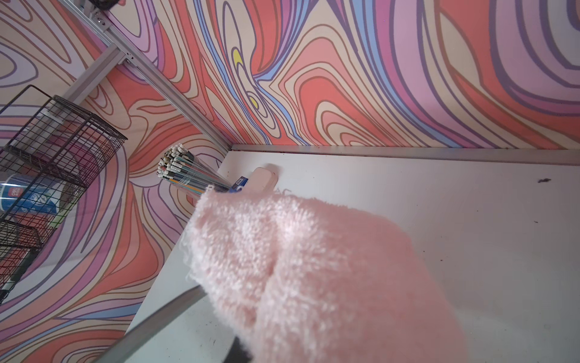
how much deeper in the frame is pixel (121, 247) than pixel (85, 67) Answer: 9.2 centimetres more distance.
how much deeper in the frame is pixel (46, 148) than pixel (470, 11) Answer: 22.8 centimetres more distance.
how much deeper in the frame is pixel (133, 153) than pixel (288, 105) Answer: 12.1 centimetres more distance.
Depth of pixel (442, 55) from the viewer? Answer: Roughly 24.7 centimetres from the viewpoint.
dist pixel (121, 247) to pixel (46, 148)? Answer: Straight line: 28.4 centimetres.
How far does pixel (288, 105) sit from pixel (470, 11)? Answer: Looks like 30.0 centimetres.
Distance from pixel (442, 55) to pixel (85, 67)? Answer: Approximately 71.4 centimetres.
